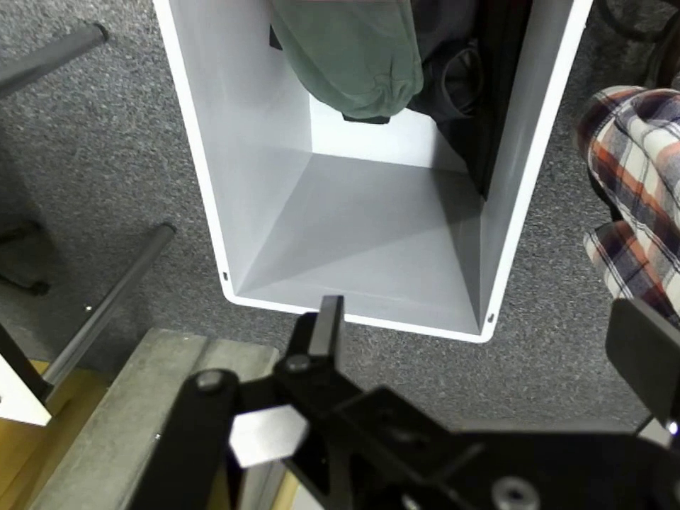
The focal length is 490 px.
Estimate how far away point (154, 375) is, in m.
1.952
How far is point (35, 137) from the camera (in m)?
1.540
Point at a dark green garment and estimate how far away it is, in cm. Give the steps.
Location: (347, 40)
Edges: (288, 59), (420, 59)
Size in the image = 420 − 288 = 132 px
Real size ≈ 17.8 cm
Depth = focal length × real size ÷ size in the image = 490 × 17.8 ÷ 132 = 66.1 cm
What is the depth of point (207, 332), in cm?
208.1
